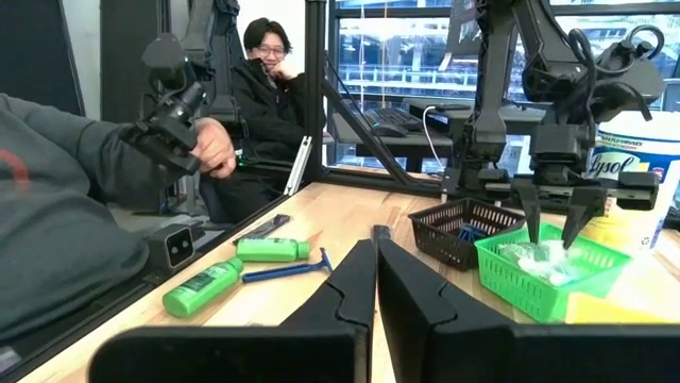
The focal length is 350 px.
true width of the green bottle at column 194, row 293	1.2 inches
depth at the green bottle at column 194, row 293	14.3 inches
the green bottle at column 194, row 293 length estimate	3.8 inches
